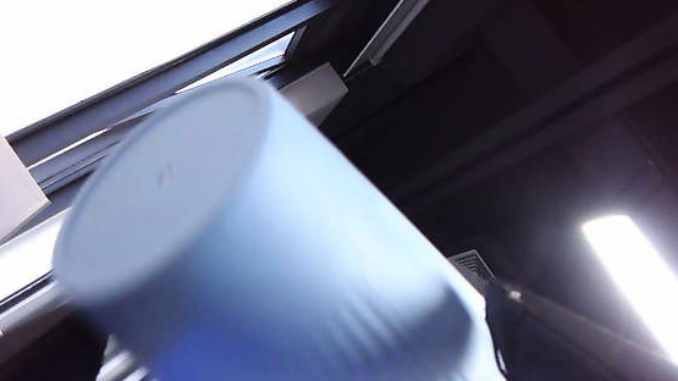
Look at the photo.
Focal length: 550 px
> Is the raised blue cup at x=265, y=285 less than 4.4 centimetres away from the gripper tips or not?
Yes
